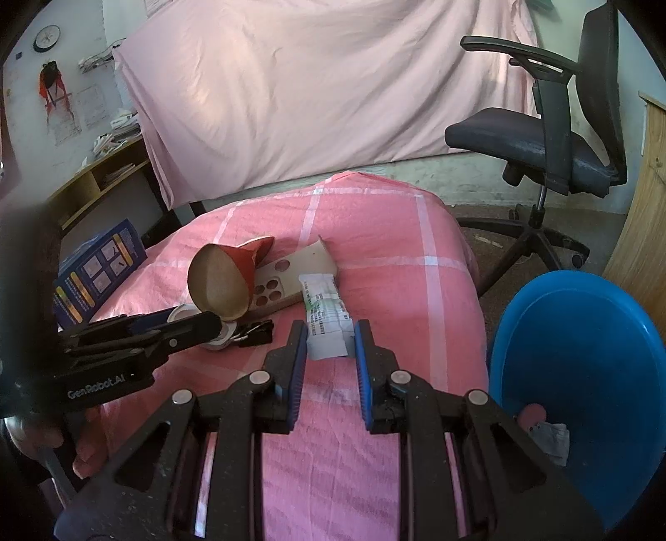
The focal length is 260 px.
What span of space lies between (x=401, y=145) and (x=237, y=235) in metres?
0.900

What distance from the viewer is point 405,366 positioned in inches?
4.48

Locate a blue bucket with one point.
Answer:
(582,358)

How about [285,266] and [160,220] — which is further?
[160,220]

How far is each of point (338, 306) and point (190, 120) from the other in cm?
126.8

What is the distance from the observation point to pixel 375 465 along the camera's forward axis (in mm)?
81

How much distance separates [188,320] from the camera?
136 mm

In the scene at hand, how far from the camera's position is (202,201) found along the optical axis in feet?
4.397

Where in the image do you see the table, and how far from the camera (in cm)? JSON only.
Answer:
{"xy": [416, 258], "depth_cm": 16.9}

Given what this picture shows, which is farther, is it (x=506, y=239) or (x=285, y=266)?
(x=506, y=239)

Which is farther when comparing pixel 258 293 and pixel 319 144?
pixel 319 144

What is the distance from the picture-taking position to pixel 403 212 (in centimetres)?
21.3

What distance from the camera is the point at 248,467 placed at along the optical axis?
4.2 centimetres

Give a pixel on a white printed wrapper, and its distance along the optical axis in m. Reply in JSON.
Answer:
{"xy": [326, 322], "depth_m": 0.124}

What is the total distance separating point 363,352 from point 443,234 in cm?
13.8

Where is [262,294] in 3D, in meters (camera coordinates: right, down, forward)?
(-0.048, 0.020, 0.178)

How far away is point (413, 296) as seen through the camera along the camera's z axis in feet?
0.477

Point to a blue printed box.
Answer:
(98,271)

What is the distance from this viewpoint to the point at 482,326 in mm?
133

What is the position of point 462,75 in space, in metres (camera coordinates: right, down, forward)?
(0.491, -0.699, 0.647)

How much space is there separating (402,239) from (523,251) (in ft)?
2.134
